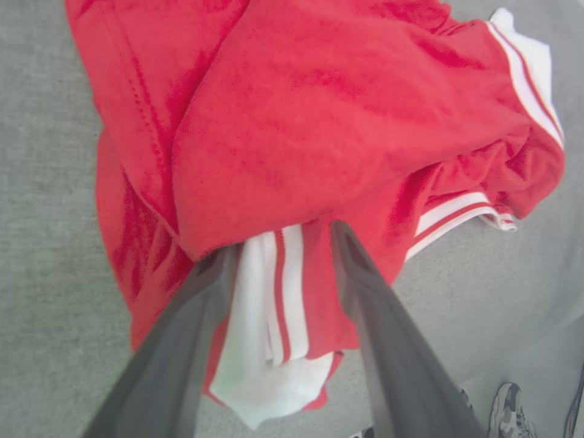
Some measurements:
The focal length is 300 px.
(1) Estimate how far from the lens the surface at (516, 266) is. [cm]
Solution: Around 25.6 cm.
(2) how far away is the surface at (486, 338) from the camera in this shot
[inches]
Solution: 10.0 in or so.
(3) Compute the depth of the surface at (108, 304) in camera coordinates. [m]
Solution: About 0.122 m.
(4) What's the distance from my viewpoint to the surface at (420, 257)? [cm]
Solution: Somewhere near 19.8 cm.
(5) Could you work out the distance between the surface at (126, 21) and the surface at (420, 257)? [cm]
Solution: I get 19.9 cm.
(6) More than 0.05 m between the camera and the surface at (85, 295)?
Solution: yes
